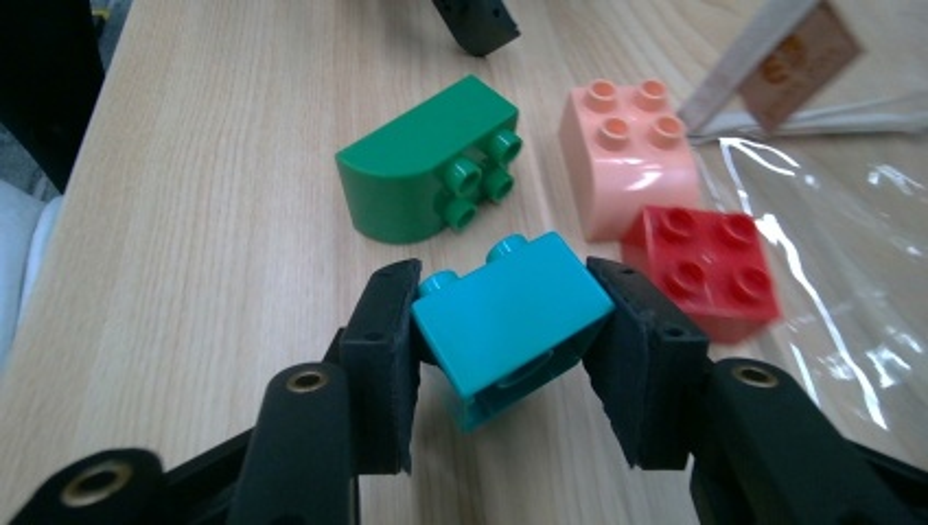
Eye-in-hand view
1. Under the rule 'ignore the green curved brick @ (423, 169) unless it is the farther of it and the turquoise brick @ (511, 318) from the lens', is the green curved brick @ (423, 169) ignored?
No
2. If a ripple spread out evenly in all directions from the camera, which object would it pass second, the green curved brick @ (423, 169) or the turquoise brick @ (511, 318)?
The green curved brick
